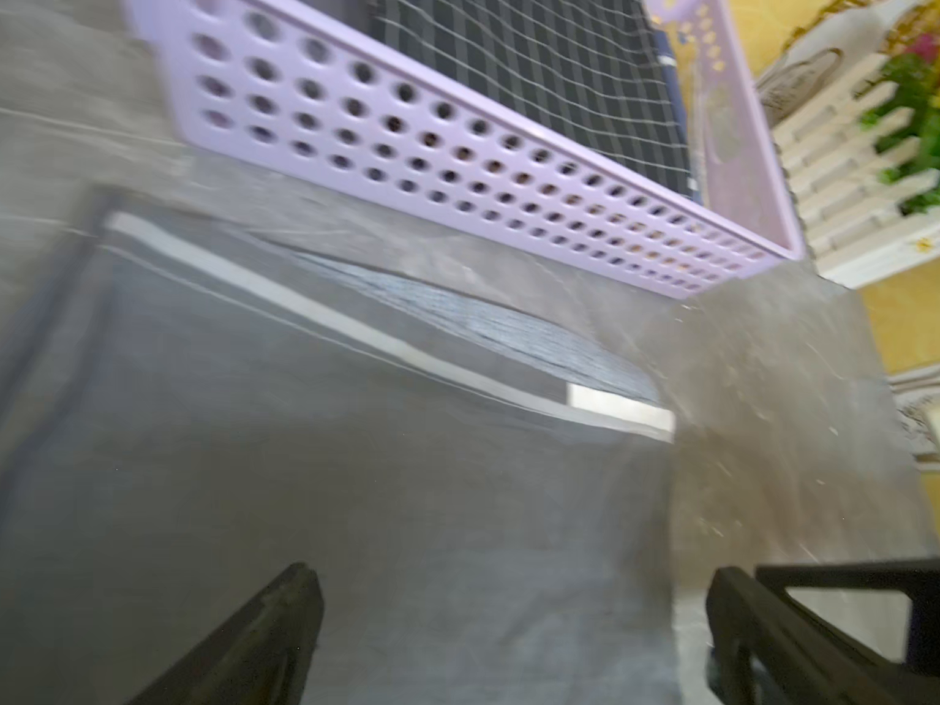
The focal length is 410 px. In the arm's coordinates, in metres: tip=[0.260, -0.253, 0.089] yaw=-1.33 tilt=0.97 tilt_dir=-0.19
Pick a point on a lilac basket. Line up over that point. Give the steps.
Lilac basket: pixel (290, 93)
Going straight down, the gripper lands at: (404, 566)
Error right in the image ~ -0.067 m
Error up in the image ~ 0.146 m
Image right, in the arm's axes = (cos(yaw), sin(yaw)) = (cos(-1.33), sin(-1.33)) = (0.238, -0.971)
Image up, in the arm's axes = (-sin(yaw), cos(yaw)) = (0.971, 0.238)
Move = error right * image right + error up * image up = -0.067 * (0.238, -0.971) + 0.146 * (0.971, 0.238) = (0.126, 0.100) m
Goal = tip + move = (0.260, -0.253) + (0.126, 0.100) = (0.386, -0.153) m
Length of the move = sqrt(0.126**2 + 0.100**2) = 0.161 m
Lined up to begin with (within 0.02 m)? 0.161 >= 0.02, so no
